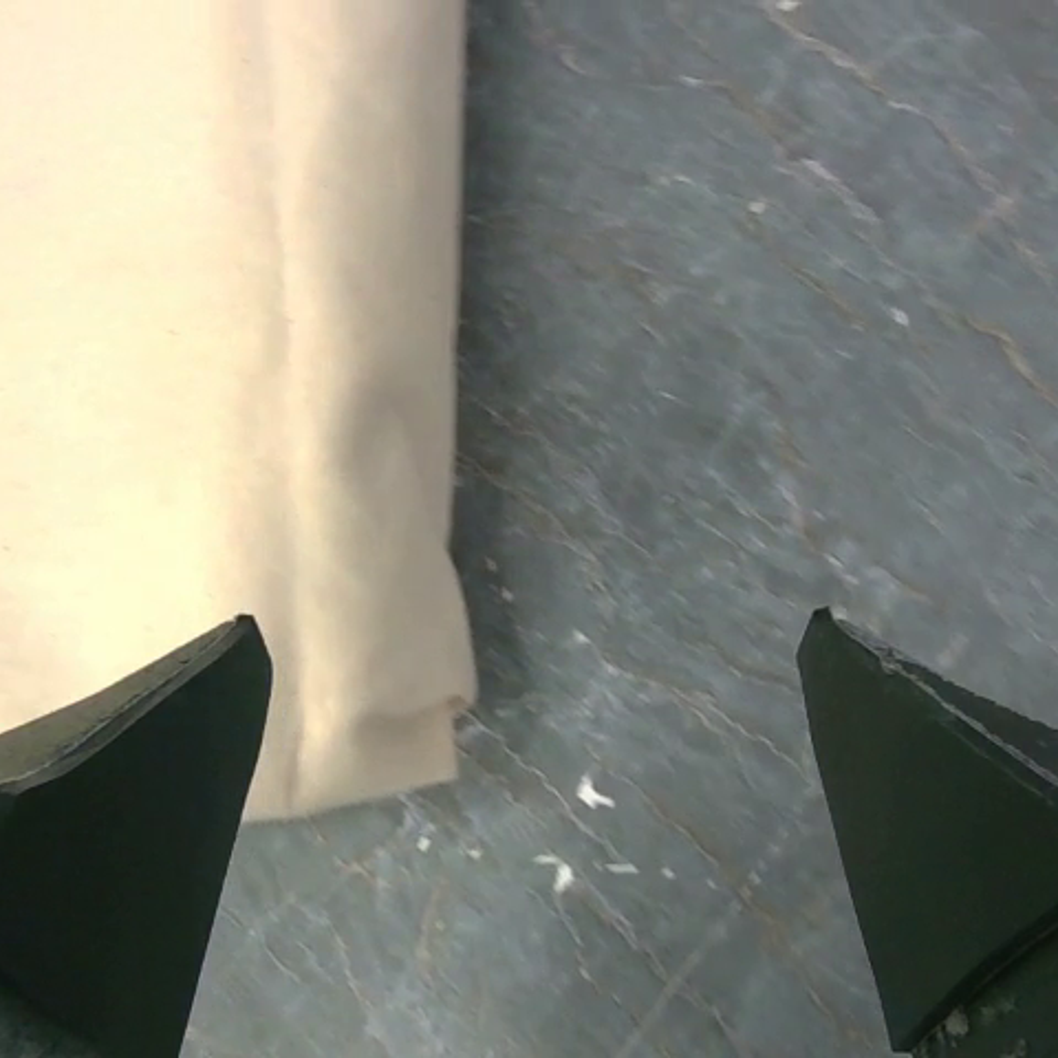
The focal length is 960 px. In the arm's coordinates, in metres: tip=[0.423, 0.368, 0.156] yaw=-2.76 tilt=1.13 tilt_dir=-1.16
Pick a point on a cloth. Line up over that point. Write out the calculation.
Cloth: at (36, 236)
Going straight down, the gripper lands at: (563, 702)
Error right in the picture ~ -0.127 m
Error up in the picture ~ 0.108 m
Picture right, in the arm's axes = (cos(yaw), sin(yaw)) = (cos(-2.76), sin(-2.76)) = (-0.928, -0.372)
Picture up, in the arm's axes = (-sin(yaw), cos(yaw)) = (0.372, -0.928)
Move = error right * picture right + error up * picture up = -0.127 * (-0.928, -0.372) + 0.108 * (0.372, -0.928) = (0.158, -0.053) m
Goal = tip + move = (0.423, 0.368) + (0.158, -0.053) = (0.581, 0.315) m
Length of the move = sqrt(0.158**2 + (-0.053)**2) = 0.167 m
Lined up before moving (within 0.02 m)? 0.167 >= 0.02, so no
